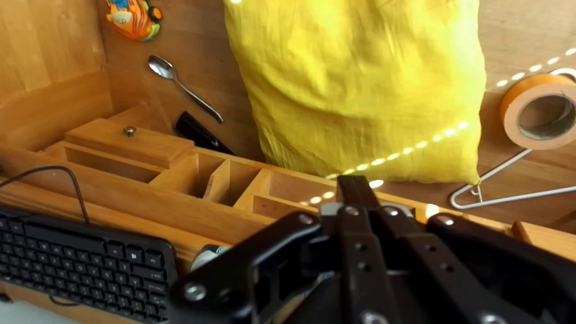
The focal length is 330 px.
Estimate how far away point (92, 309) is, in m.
0.469
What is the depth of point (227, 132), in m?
0.774
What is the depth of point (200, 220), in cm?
39.6
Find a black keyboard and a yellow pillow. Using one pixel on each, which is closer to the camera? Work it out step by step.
Black keyboard: at (101, 267), depth: about 38.2 cm
Yellow pillow: at (362, 68), depth: about 50.0 cm
Compare the depths: 38.2 < 50.0
Answer: black keyboard
